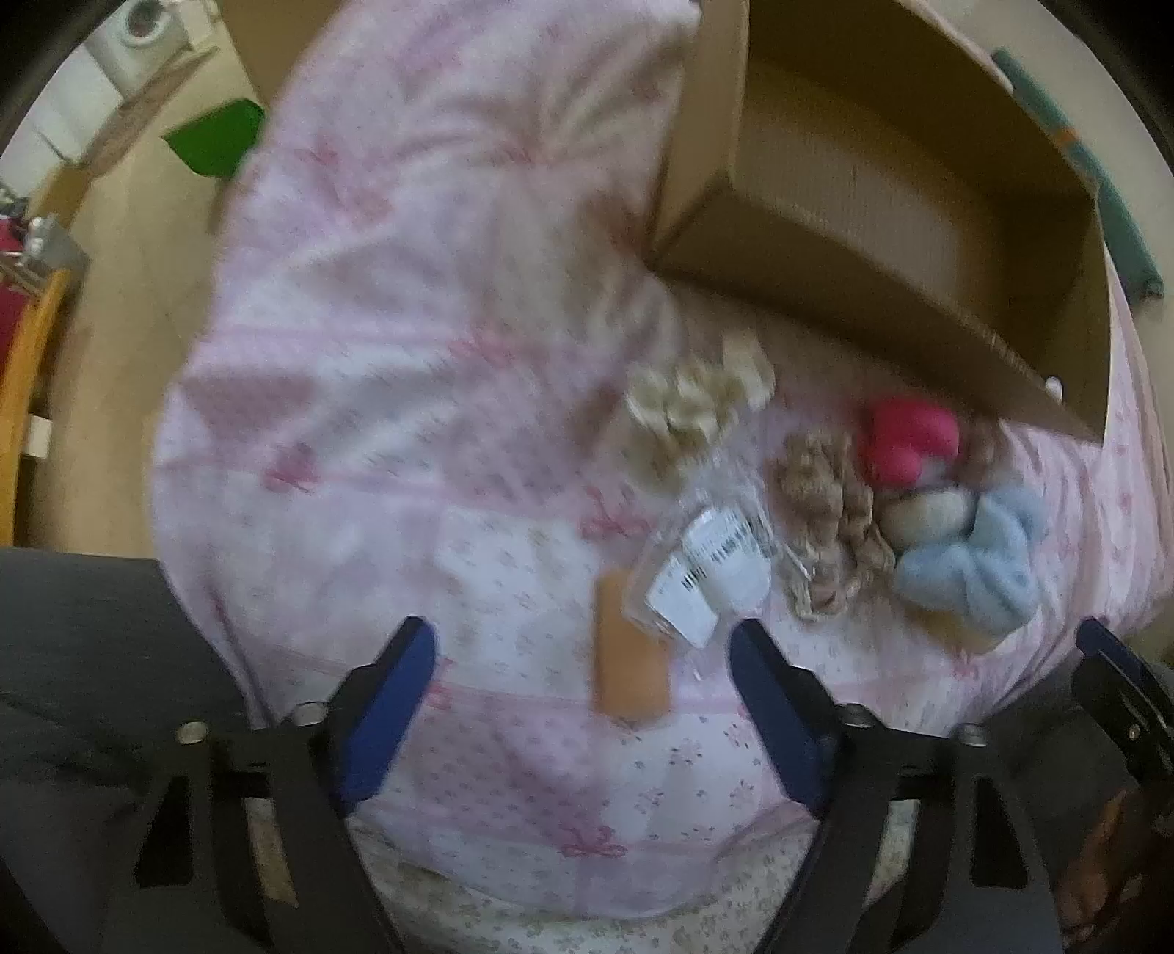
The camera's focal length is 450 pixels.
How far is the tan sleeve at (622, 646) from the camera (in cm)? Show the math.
Real span ≈ 2.6 cm
Opposite edges: (593, 646), (670, 646)
Apparent span = 670 - 593 = 77 px
Depth = focal length · real span / apparent span = 450 · 2.6 / 77 = 15.2 cm
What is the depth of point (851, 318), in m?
0.16
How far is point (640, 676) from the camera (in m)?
0.14
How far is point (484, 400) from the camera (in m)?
0.16
